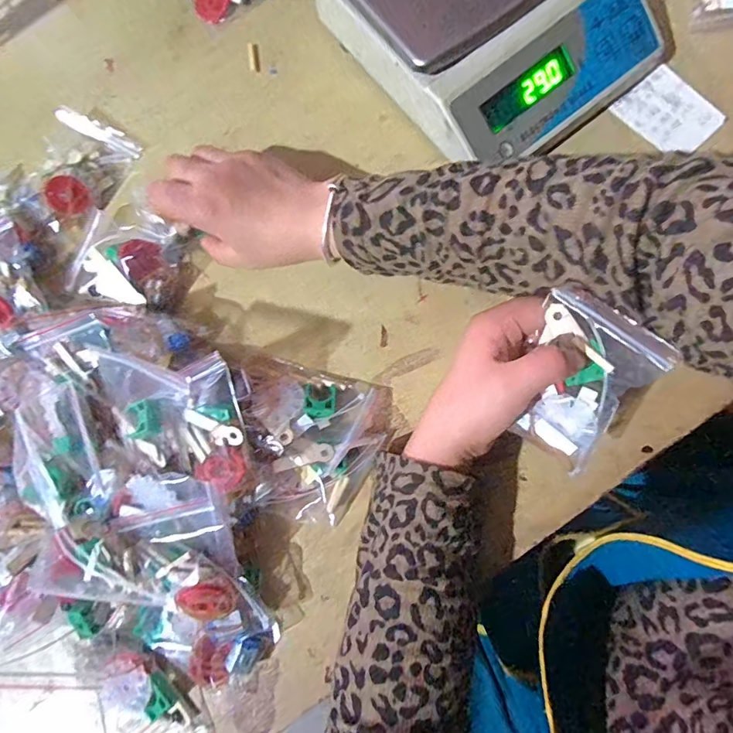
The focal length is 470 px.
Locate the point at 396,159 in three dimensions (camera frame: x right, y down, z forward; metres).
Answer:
(0.026, -0.184, 0.419)

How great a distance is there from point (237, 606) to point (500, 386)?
0.238m

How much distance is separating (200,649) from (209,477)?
0.125 metres

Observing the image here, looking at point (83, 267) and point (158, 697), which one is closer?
point (158, 697)

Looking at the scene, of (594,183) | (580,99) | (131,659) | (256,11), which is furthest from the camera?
(256,11)

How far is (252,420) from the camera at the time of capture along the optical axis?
0.362 metres

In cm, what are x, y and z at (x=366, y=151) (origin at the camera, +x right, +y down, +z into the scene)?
(0.0, -19.5, 42.9)

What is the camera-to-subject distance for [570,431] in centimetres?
30.0

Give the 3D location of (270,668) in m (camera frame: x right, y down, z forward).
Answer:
(-0.072, 0.225, 0.352)

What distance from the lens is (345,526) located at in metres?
0.372

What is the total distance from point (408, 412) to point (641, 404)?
0.183 metres

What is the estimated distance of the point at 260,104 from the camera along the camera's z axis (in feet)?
1.456

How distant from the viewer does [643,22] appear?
0.379 metres

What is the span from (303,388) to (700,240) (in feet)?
0.877

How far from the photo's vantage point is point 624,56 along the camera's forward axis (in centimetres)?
38.3

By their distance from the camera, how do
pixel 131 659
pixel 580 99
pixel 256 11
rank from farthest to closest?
pixel 256 11
pixel 580 99
pixel 131 659

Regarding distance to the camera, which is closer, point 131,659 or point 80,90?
point 131,659

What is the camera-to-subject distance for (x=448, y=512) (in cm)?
30.3

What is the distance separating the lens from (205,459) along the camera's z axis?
333mm

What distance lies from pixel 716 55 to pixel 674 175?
282mm

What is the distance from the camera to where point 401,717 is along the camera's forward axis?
0.901 ft

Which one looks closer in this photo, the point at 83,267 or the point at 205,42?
the point at 83,267

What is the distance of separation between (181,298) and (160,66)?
243 mm
